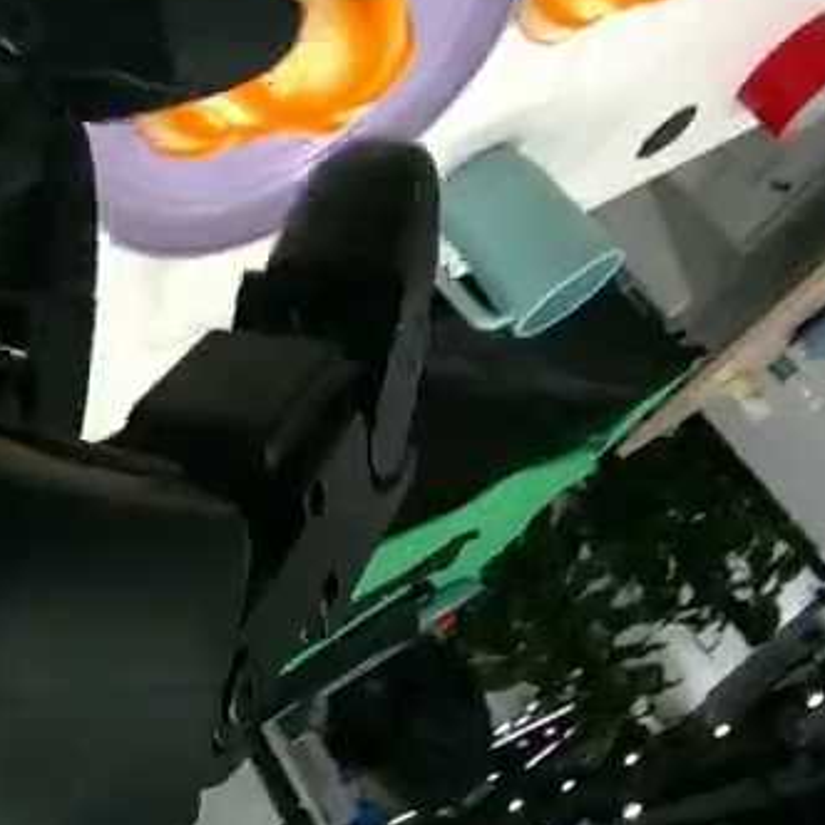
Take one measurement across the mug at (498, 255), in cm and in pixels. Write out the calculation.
True size: about 9.0 cm
Endpoints: (452, 302), (563, 191)
Size in the image = sqrt((563 - 452)^2 + (302 - 191)^2) = 157 px
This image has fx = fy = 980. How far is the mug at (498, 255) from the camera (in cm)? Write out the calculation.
Depth = focal length * true size / size in the image = 980 * 9.0 / 157 = 56.2 cm
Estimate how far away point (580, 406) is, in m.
1.111
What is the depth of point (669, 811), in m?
5.081
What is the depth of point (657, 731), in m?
4.531
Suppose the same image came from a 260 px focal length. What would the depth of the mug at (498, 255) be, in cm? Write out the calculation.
Depth = focal length * true size / size in the image = 260 * 9.0 / 157 = 14.9 cm
